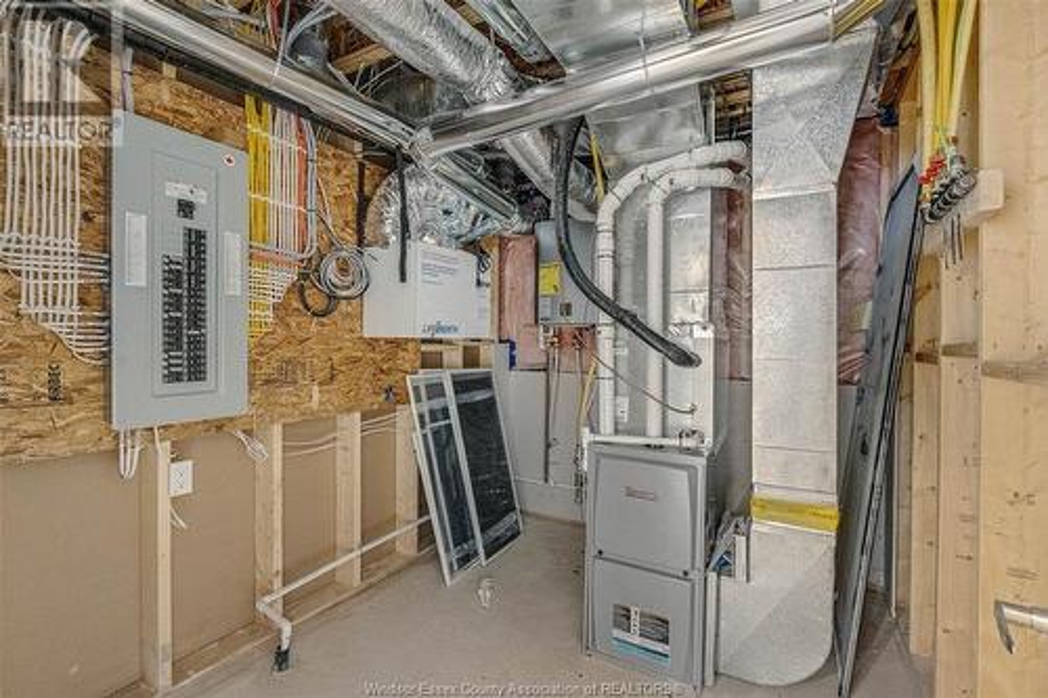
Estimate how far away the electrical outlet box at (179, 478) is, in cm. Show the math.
Endpoints: (181, 459), (181, 496)
Real size ≈ 14.6 cm
Size in pixels = 496 - 459 = 37 px
Focal length ≈ 510 px
Distance = focal length * real size / size in pixels = 510 * 14.6 / 37 = 201.2 cm
